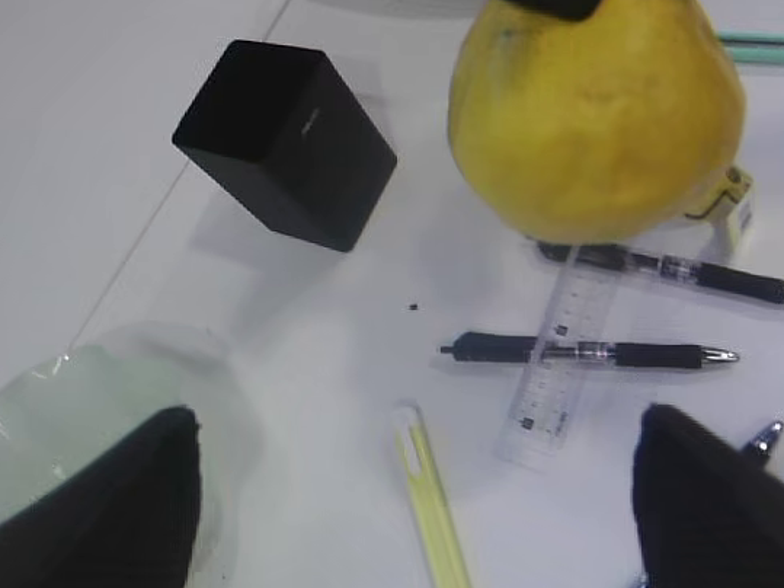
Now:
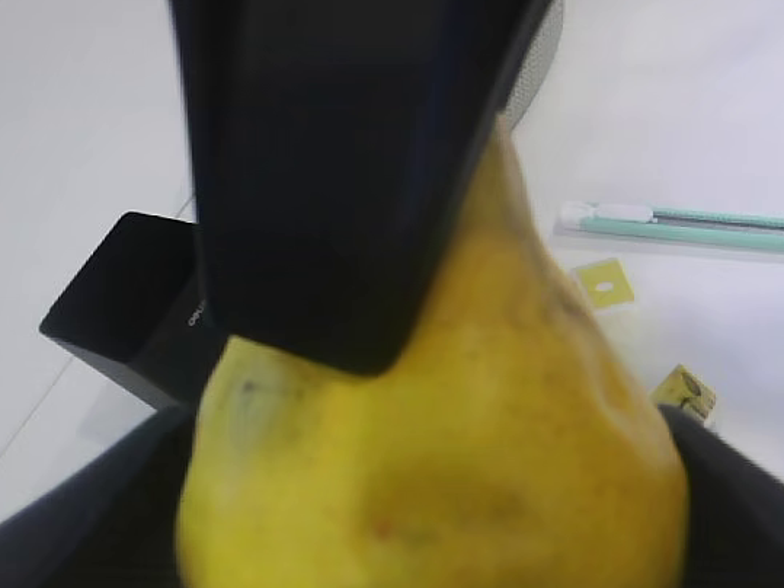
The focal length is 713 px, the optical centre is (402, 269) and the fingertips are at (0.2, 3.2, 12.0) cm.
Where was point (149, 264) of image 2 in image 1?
[262, 82]
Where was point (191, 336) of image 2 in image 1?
[304, 144]
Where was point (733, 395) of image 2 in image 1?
[769, 179]
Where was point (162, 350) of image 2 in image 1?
[281, 155]
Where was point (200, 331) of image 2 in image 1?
[311, 137]
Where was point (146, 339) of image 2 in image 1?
[271, 143]
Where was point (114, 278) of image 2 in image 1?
[233, 95]
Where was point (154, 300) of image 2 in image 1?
[273, 111]
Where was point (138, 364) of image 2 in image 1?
[266, 164]
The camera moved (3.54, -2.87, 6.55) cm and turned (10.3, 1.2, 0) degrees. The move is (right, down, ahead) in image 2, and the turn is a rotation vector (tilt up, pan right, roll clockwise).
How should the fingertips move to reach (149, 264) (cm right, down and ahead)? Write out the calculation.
Same point in image 1: (262, 82)
Lens distortion: small
Corrected for the turn = (262, 82) rotated by (-10.3, -1.2, 0) degrees = (251, 214)
Disparity in x = 251 - 149 = 102 px
Pixels from centre = 251 - 402 = -151 px
Depth = (focal length × move right - pixels from centre × move ahead) / disparity = (713 × 3.54 - (-151) × 6.55) / 102 = (2524.02 - (-989.05)) / 102 = 3513.07 / 102 = 34.4 cm
Right of the camera = (x - centre x) × depth / focal length = (149 - 402) × 34.4 / 713 = -12.2 cm
Down from the camera = (y - centre y) × depth / focal length = (264 - 269) × 34.4 / 713 = -0.2 cm
From the fingertips = (right, down, depth) - fingertips = (-12.2, -0.2, 34.4) - (0.2, 3.2, 12.0) = (-12.4, -3.4, 22.4) cm
Is that point where the fingertips would close? no
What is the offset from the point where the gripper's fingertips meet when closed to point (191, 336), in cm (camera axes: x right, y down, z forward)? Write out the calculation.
Same point in image 1: (304, 144)
Lens distortion: small
Corrected for the turn = (304, 144) rotated by (-10.3, -1.2, 0) degrees = (290, 273)
Disparity in x = 290 - 191 = 99 px
Pixels from centre = 290 - 402 = -112 px
Depth = (focal length × move right - pixels from centre × move ahead) / disparity = (713 × 3.54 - (-112) × 6.55) / 99 = (2524.02 - (-733.6)) / 99 = 3257.62 / 99 = 32.9 cm
Right of the camera = (x - centre x) × depth / focal length = (191 - 402) × 32.9 / 713 = -9.7 cm
Down from the camera = (y - centre y) × depth / focal length = (336 - 269) × 32.9 / 713 = 3.1 cm
From the fingertips = (right, down, depth) - fingertips = (-9.7, 3.1, 32.9) - (0.2, 3.2, 12.0) = (-9.9, -0.1, 20.9) cm
Is that point where the fingertips would close? no
